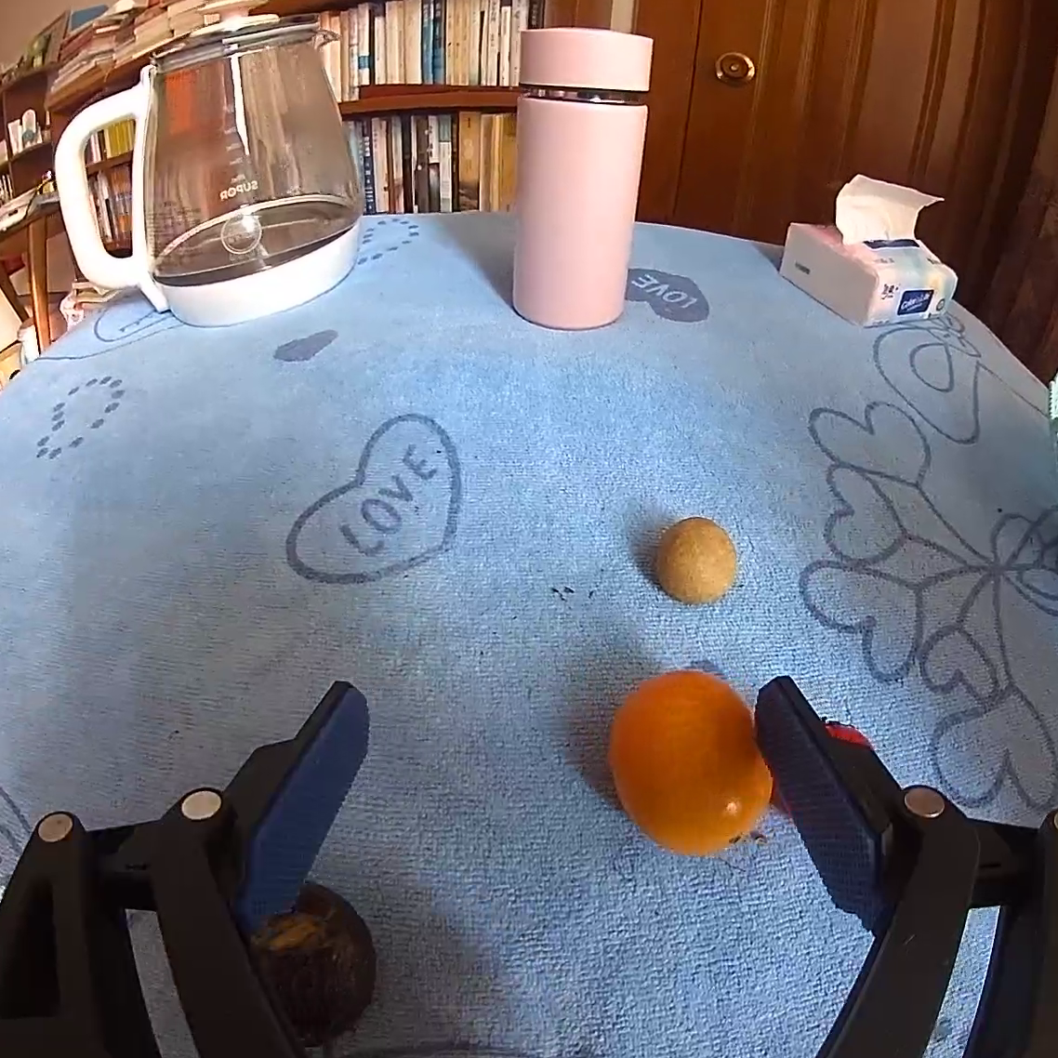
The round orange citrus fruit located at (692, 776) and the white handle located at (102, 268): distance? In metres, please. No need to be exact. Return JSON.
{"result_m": 0.42}
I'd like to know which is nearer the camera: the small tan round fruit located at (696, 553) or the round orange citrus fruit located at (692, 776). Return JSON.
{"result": "round orange citrus fruit"}
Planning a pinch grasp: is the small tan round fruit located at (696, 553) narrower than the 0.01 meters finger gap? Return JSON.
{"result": false}
